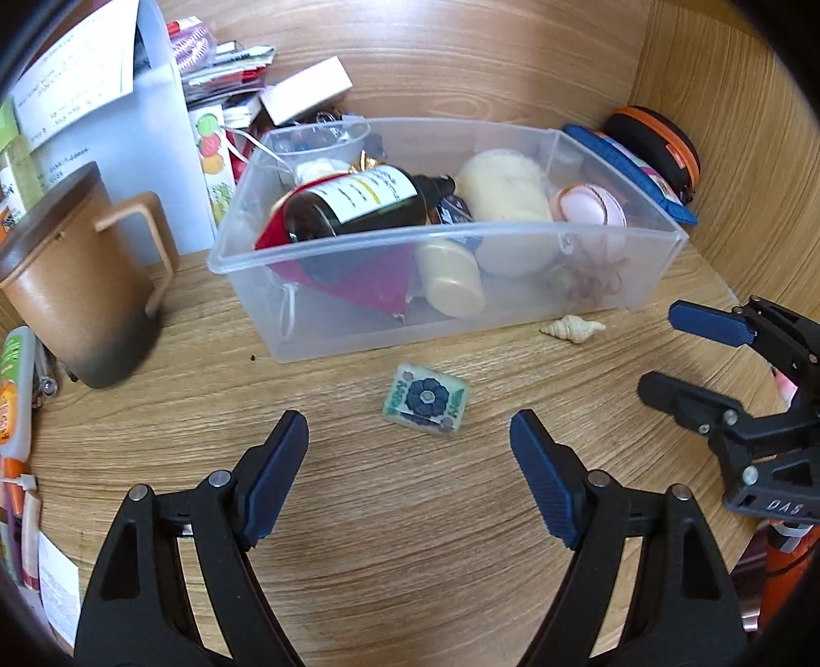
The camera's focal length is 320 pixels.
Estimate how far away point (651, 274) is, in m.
0.16
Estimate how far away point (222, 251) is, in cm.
9.6
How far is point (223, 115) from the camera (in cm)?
15.1
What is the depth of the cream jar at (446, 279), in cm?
13.6
